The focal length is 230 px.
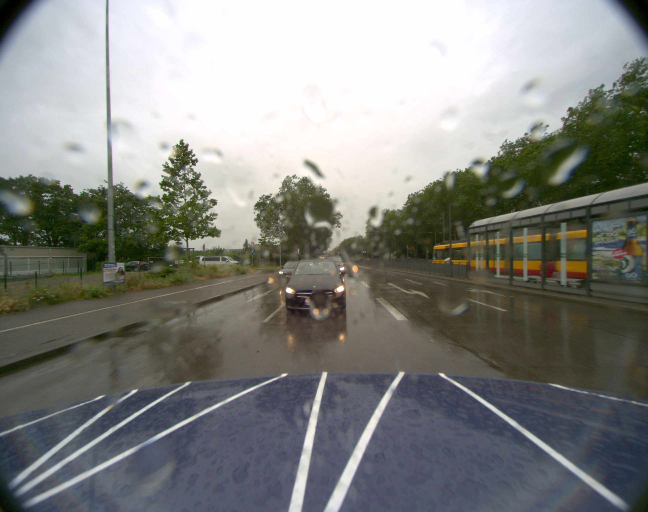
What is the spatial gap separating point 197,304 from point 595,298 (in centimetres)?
1275

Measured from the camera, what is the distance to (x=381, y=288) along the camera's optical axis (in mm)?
11940

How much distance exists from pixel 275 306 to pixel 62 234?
53540 mm

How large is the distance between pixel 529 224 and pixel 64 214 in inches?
2428

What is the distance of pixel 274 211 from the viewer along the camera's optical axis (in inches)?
1884

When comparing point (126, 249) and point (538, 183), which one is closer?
point (538, 183)

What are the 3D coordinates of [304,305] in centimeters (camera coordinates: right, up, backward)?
(-55, -124, -597)

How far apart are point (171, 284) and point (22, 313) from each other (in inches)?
224

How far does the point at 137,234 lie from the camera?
3842cm

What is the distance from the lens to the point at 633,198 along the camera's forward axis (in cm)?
600

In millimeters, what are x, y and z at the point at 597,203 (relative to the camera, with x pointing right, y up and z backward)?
(8123, 1651, -6781)

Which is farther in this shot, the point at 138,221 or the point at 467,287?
the point at 138,221

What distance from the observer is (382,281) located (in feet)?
48.7

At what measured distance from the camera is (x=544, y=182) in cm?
2336

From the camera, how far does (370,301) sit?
8564 millimetres

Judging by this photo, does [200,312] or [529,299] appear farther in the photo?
[529,299]

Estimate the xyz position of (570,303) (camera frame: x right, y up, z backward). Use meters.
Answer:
(7.36, -1.36, -6.83)

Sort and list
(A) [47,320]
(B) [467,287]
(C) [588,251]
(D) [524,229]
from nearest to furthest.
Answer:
(A) [47,320] < (C) [588,251] < (D) [524,229] < (B) [467,287]

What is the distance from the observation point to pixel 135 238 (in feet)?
128

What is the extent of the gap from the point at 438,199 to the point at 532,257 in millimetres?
40156

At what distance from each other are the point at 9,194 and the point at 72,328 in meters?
55.9

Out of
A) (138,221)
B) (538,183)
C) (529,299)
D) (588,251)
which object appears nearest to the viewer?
(588,251)

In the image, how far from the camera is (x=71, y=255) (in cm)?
3591
